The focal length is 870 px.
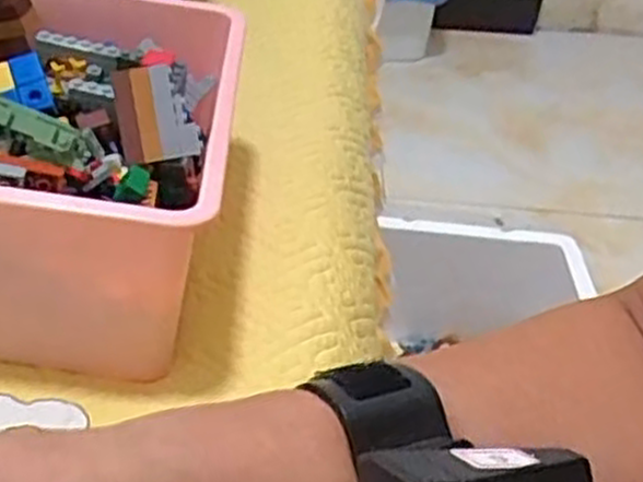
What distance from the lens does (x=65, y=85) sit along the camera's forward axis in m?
0.47

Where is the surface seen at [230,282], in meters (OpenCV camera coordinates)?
(-0.053, 0.024, 0.487)

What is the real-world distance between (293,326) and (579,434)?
19.9 centimetres

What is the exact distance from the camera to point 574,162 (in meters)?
1.62

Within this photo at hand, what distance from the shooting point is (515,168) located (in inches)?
63.99

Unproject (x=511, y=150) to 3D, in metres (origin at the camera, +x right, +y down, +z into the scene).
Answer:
(0.354, -0.172, 1.711)

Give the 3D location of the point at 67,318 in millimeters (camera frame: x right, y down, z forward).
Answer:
(-119, 36, 392)

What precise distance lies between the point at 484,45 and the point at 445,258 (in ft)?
3.39

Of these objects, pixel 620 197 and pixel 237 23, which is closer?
pixel 237 23

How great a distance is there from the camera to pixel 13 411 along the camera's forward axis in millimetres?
383

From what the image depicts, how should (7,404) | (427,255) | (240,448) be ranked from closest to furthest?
(240,448) → (7,404) → (427,255)

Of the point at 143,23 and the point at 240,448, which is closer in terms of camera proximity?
the point at 240,448

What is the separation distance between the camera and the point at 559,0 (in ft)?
6.62

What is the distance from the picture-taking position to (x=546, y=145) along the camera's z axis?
5.632 feet

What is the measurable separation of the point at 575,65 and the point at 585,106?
6.65 inches

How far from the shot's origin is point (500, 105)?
1819 mm

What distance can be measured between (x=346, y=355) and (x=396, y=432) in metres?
0.20

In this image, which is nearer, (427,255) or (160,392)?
(160,392)

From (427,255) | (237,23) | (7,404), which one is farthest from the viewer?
(427,255)

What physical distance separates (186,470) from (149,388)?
188 millimetres

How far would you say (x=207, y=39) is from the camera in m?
0.54

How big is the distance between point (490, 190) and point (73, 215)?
1.24 metres

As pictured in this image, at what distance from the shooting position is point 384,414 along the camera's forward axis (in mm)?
270
